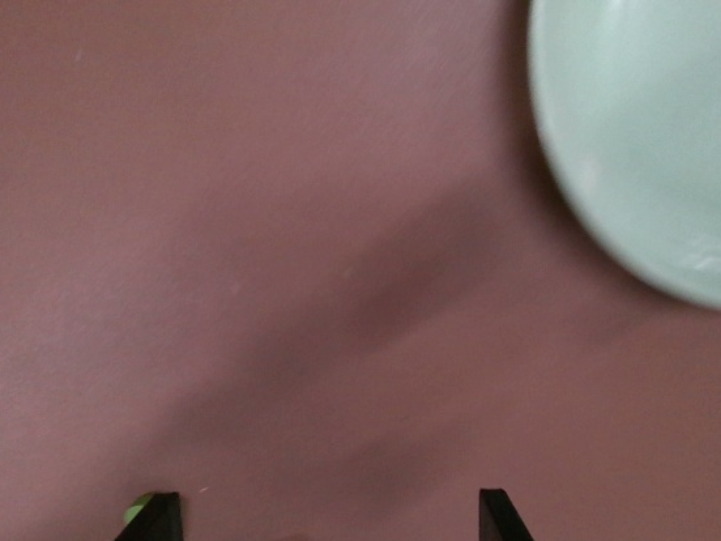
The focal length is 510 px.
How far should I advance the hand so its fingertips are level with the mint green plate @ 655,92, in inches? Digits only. 1.4
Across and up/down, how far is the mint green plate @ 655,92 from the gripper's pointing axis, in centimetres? right 11.8, then up 13.9
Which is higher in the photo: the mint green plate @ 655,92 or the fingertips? the mint green plate @ 655,92
